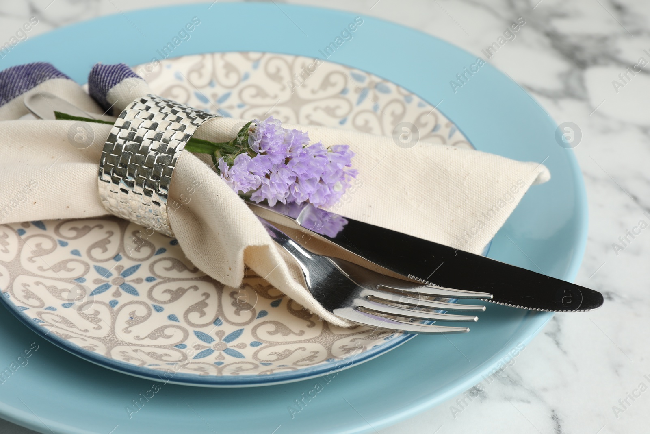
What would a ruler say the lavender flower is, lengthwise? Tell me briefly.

About 47 mm.

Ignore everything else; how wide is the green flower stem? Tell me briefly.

The green flower stem: about 4 mm.

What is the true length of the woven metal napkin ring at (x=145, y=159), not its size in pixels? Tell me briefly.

Looks like 44 mm.

